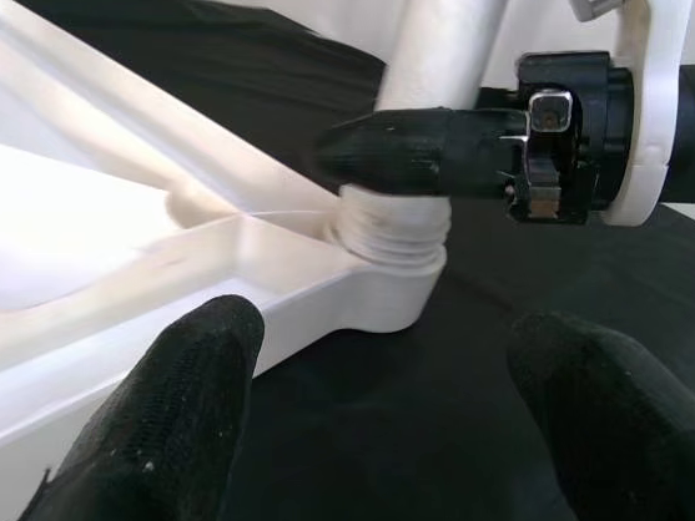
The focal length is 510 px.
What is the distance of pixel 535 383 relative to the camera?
0.301 feet

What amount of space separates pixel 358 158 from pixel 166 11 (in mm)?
828

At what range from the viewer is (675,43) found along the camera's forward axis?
0.151 metres

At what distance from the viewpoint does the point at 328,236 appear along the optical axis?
257mm

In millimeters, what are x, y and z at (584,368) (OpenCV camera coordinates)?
(36, 17, 78)

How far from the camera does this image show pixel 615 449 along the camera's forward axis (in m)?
0.070

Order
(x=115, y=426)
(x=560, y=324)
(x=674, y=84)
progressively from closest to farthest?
(x=115, y=426), (x=560, y=324), (x=674, y=84)

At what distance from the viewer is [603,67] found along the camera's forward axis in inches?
6.23

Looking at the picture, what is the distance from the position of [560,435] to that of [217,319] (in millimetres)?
60

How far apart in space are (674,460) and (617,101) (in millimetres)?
131

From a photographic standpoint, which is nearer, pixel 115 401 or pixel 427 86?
pixel 115 401

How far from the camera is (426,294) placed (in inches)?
10.71

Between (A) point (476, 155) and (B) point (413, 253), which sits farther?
(B) point (413, 253)

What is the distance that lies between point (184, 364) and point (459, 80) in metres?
0.170

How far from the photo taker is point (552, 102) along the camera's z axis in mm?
161

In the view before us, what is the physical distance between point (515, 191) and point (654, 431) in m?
0.121

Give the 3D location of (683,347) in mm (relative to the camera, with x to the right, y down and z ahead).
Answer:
(236, 61, 354)

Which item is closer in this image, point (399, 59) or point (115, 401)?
point (115, 401)

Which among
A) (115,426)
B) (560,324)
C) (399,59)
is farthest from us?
(399,59)

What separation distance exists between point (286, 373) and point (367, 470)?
0.188 ft

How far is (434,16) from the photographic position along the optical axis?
19.6 cm

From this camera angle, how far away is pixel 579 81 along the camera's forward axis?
160 millimetres

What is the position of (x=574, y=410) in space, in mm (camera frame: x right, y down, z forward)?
(35, 23, 79)
